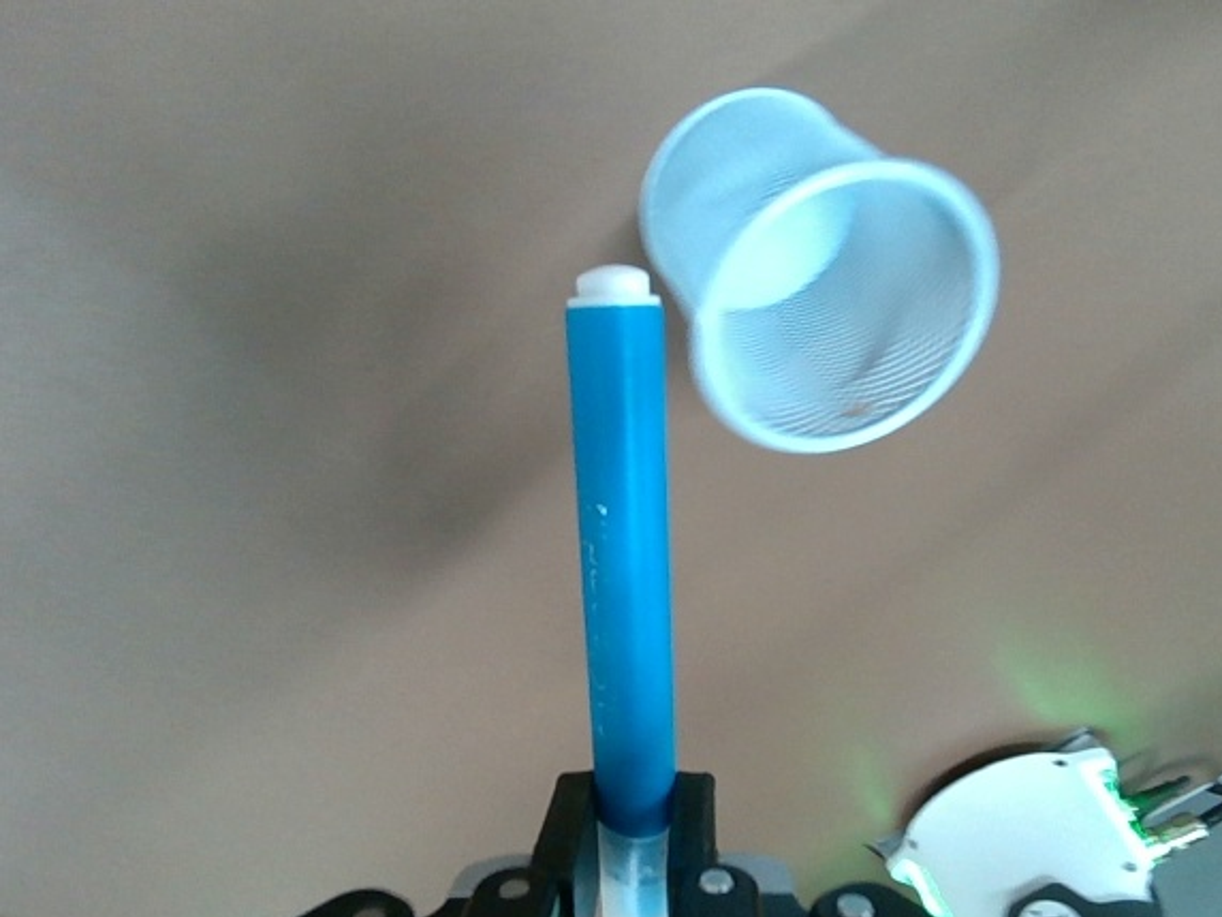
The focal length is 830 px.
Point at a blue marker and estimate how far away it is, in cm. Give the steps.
Location: (614, 319)
Edges: (585, 635), (669, 632)
Span in the image = √((669 - 585)² + (635 - 632)²) = 84 px
Actual span ≈ 1.4 cm
Depth = focal length × actual span / span in the image = 830 × 1.4 / 84 = 13.8 cm
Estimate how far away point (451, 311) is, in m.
0.308
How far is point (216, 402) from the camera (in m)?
0.308
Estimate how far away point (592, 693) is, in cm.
14.7
